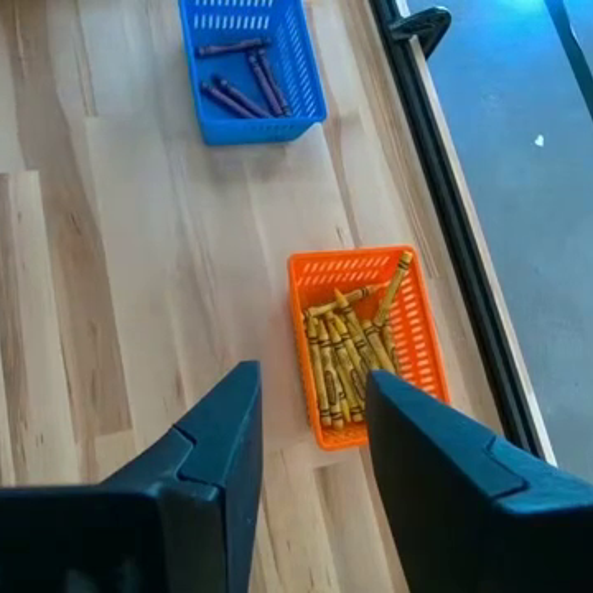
Along where the gripper points, the separation between its tips and the yellow crayon @ [312, 322] is 32.7 cm.
Only counting the approach direction, the orange basket @ [323, 270] is forward of the fingertip plane by 32.8 cm.
